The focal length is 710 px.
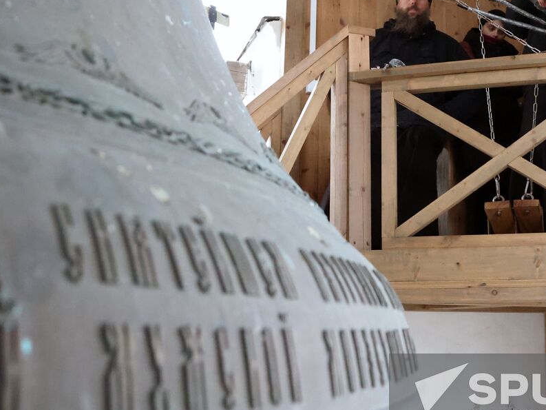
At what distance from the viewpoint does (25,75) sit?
18.7 inches

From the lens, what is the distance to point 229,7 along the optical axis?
17.2ft

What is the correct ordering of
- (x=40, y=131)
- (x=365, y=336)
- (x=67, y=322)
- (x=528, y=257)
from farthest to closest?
1. (x=528, y=257)
2. (x=365, y=336)
3. (x=40, y=131)
4. (x=67, y=322)

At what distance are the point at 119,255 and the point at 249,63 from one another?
471 cm

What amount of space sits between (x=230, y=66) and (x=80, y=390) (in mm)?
3654

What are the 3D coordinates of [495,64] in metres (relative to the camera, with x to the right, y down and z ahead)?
(0.81, -0.52, 2.54)

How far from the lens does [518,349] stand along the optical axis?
417 centimetres

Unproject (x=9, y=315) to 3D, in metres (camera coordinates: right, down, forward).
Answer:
(-0.12, 0.05, 0.35)

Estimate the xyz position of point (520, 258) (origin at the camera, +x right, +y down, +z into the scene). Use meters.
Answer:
(0.85, 0.18, 2.39)

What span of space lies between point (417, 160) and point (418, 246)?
0.58 meters

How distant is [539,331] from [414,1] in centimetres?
213

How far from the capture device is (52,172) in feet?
1.34

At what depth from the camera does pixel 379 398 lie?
1.78ft

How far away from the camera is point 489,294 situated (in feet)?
8.04

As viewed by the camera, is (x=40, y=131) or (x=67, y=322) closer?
(x=67, y=322)

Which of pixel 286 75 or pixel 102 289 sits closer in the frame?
pixel 102 289

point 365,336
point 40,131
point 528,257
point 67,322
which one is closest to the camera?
point 67,322

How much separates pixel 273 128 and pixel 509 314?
182cm

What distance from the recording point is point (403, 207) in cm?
298

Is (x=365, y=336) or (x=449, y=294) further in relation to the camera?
(x=449, y=294)

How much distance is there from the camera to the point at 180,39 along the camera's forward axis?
27.2 inches

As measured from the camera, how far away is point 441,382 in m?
3.91

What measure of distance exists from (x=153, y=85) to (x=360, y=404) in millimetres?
299
